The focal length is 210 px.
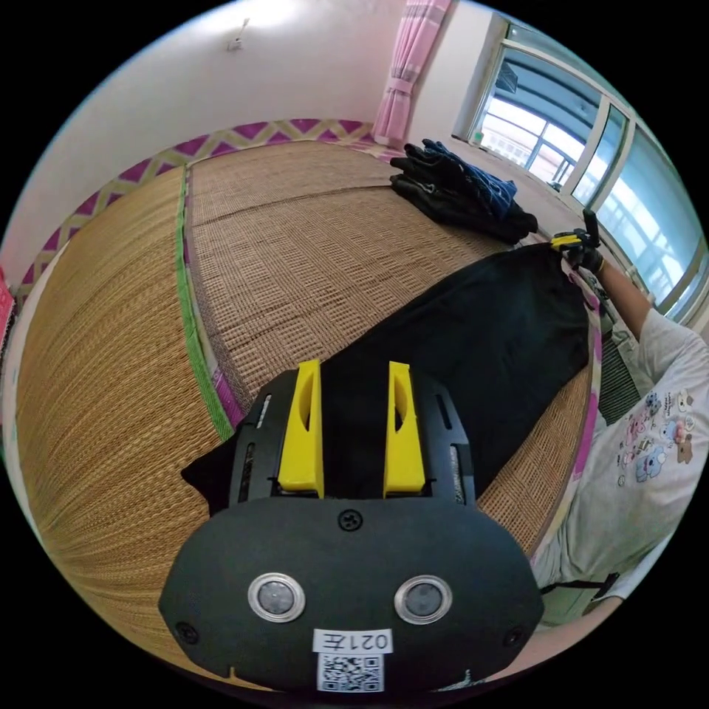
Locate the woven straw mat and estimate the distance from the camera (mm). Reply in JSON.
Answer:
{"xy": [295, 243], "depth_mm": 306}

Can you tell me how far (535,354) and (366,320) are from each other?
292 millimetres

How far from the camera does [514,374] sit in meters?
0.248

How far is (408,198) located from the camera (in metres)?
0.494

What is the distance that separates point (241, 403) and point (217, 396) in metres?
0.027

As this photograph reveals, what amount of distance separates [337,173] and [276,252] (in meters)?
0.553

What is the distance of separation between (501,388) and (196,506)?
36.1 cm

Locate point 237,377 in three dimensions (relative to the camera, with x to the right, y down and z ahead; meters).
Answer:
(-0.122, 0.018, 0.190)

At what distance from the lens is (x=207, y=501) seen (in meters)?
0.124

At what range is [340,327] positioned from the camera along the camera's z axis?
241mm

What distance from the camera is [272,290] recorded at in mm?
249

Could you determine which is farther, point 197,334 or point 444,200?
point 444,200

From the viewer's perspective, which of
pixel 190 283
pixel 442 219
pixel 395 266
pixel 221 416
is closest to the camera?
pixel 221 416

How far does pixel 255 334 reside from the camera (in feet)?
0.709

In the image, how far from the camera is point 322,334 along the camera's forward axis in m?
0.232

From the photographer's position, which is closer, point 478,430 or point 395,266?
point 478,430

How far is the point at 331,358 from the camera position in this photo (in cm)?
21.3

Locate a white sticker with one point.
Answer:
(351, 641)

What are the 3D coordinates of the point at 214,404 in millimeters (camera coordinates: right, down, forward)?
(-139, 43, 171)
